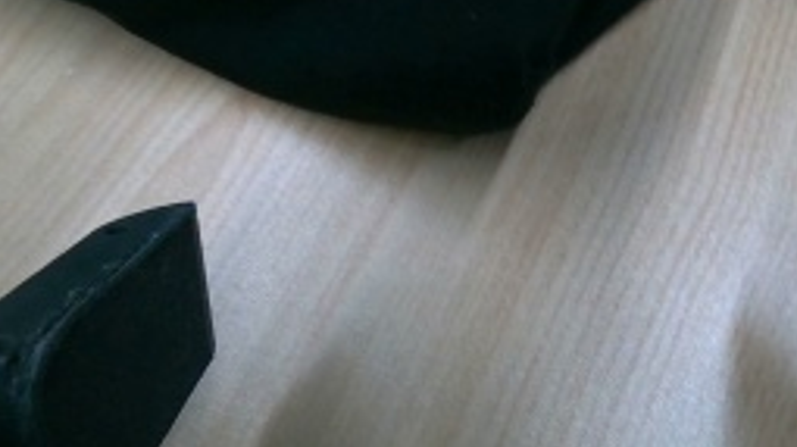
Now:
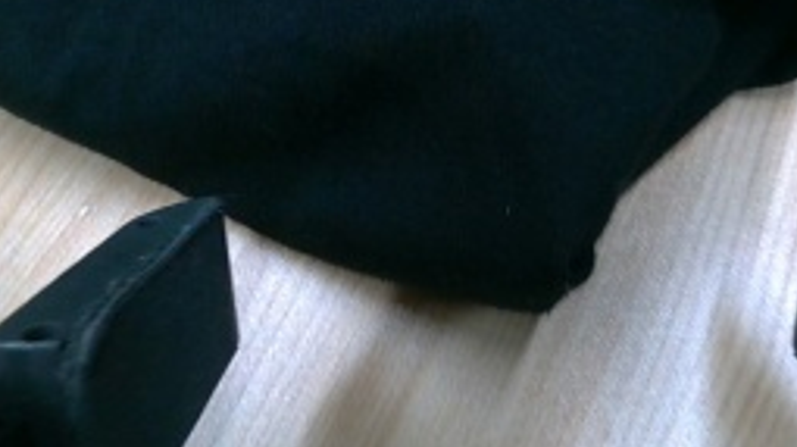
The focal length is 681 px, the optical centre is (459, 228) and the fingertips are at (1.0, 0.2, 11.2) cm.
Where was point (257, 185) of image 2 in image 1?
[240, 31]
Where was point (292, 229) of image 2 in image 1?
[272, 80]
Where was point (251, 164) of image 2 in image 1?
[234, 15]
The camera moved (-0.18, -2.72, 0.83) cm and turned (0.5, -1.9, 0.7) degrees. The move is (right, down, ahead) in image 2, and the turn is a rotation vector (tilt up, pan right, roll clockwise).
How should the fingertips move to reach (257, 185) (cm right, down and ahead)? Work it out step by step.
Same point in image 1: (240, 31)
Lens distortion: small
Without the rotation = (240, 31) rotated by (-0.5, 1.9, -0.7) degrees = (263, 42)
Disparity in y = 42 − 185 = -143 px
Pixels from centre = 42 − 228 = -186 px
Depth = (focal length × move down − pixels from centre × move ahead) ÷ disparity = (681 × (-2.72) − (-186) × 0.83) ÷ (-143) = (-1852.32 − (-154.38)) ÷ (-143) = -1697.94 ÷ (-143) = 11.9 cm
Right of the camera = (x − centre x) × depth ÷ focal length = (257 − 459) × 11.9 ÷ 681 = -3.5 cm
Down from the camera = (y − centre y) × depth ÷ focal length = (185 − 228) × 11.9 ÷ 681 = -0.8 cm
Offset = (right, down, depth) − fingertips = (-3.5, -0.8, 11.9) − (1.0, 0.2, 11.2) = (-4.5, -1.0, 0.7) cm
If I closed now, would that point be between the fingertips? maybe
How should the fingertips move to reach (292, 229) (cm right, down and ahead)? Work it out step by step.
Same point in image 1: (272, 80)
Lens distortion: small
Without the rotation = (272, 80) rotated by (-0.5, 1.9, -0.7) degrees = (295, 90)
Disparity in y = 90 − 229 = -139 px
Pixels from centre = 90 − 228 = -138 px
Depth = (focal length × move down − pixels from centre × move ahead) ÷ disparity = (681 × (-2.72) − (-138) × 0.83) ÷ (-139) = (-1852.32 − (-114.54)) ÷ (-139) = -1737.78 ÷ (-139) = 12.5 cm
Right of the camera = (x − centre x) × depth ÷ focal length = (292 − 459) × 12.5 ÷ 681 = -3.1 cm
Down from the camera = (y − centre y) × depth ÷ focal length = (229 − 228) × 12.5 ÷ 681 = 0.0 cm
Offset = (right, down, depth) − fingertips = (-3.1, 0.0, 12.5) − (1.0, 0.2, 11.2) = (-4.1, -0.2, 1.3) cm
If I closed now, would that point be between the fingertips? maybe
